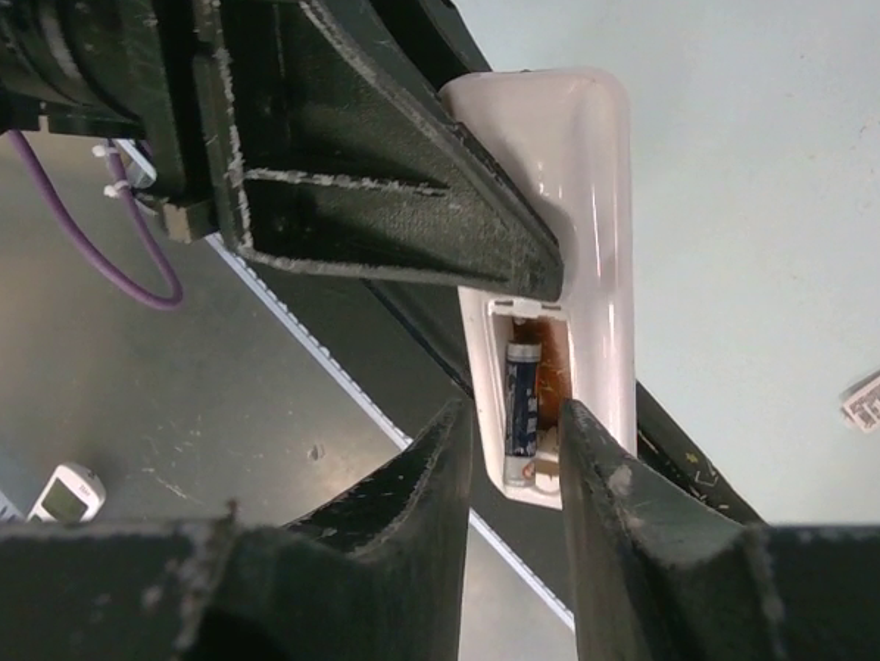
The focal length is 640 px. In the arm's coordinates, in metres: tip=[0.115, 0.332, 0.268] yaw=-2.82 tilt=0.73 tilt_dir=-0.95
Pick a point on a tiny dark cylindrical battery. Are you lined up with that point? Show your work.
Tiny dark cylindrical battery: at (523, 355)
Spot straight below the gripper: (545, 376)
Gap right in the image ≈ -0.006 m
Gap up in the image ≈ 0.005 m
Image right, in the arm's axes = (cos(yaw), sin(yaw)) = (cos(-2.82), sin(-2.82)) = (-0.949, -0.316)
Image up, in the arm's axes = (-sin(yaw), cos(yaw)) = (0.316, -0.949)
Move = gap right · image right + gap up · image up = -0.006 · (-0.949, -0.316) + 0.005 · (0.316, -0.949) = (0.007, -0.003) m
Target = tip + move = (0.115, 0.332) + (0.007, -0.003) = (0.122, 0.329) m
Length of the move = √(0.007² + (-0.003)²) = 0.008 m
Lined up (within 0.02 m)? 0.008 < 0.02, so yes
